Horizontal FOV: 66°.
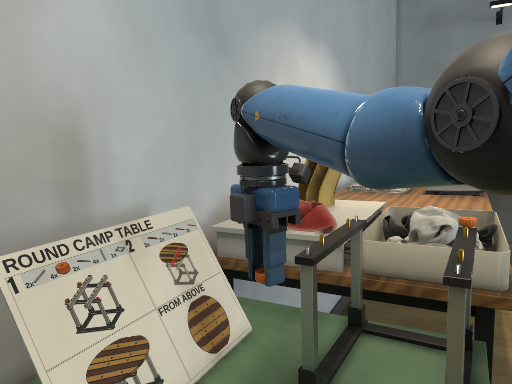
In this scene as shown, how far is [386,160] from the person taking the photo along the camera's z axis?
0.28 metres

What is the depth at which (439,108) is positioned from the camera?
231 millimetres

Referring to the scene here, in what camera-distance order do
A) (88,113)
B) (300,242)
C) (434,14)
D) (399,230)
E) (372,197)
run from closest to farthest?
(88,113) < (300,242) < (399,230) < (372,197) < (434,14)

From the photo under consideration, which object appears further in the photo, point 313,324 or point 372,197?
point 372,197

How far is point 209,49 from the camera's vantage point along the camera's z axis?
45.81 inches

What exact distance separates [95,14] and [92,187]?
1.171 feet

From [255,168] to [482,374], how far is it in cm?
53.8

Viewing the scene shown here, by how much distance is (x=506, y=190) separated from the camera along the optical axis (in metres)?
0.23

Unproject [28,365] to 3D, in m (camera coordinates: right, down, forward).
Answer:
(-0.410, 0.313, 0.705)

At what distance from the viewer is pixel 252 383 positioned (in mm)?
658

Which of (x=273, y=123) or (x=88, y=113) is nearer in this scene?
(x=273, y=123)

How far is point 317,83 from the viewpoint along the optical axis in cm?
200.7

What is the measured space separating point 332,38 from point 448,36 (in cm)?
233.3

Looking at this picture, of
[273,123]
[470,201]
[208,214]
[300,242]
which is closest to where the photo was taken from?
[273,123]

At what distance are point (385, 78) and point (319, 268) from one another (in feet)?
10.30

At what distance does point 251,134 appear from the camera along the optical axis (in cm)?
49.3

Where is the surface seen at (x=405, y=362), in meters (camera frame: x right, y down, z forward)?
(0.269, 0.307, 0.702)

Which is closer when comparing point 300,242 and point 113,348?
point 113,348

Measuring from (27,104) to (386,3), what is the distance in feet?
11.99

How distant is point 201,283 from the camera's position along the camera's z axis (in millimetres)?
783

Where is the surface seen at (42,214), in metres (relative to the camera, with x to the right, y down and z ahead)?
(-0.393, 0.041, 0.719)

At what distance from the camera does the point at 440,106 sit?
23.1cm

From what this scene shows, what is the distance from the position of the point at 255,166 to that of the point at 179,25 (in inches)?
28.10
